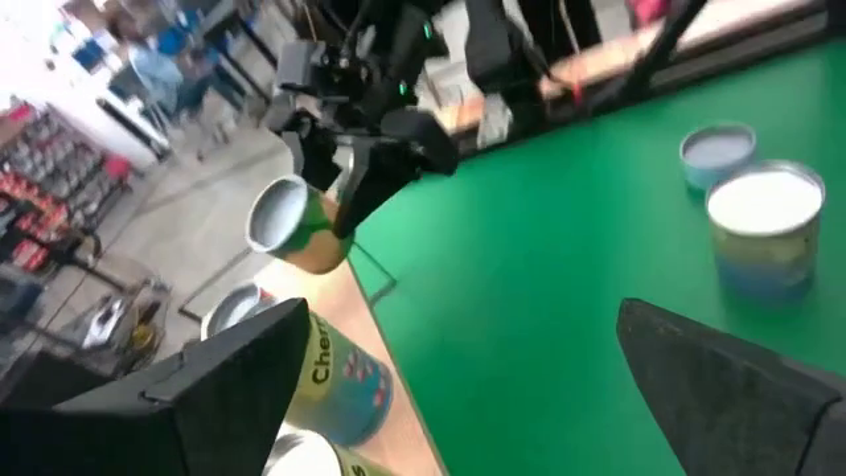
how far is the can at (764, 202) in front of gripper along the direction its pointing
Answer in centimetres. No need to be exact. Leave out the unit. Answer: 20
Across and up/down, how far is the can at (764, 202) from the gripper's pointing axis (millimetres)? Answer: 231 right and 22 down
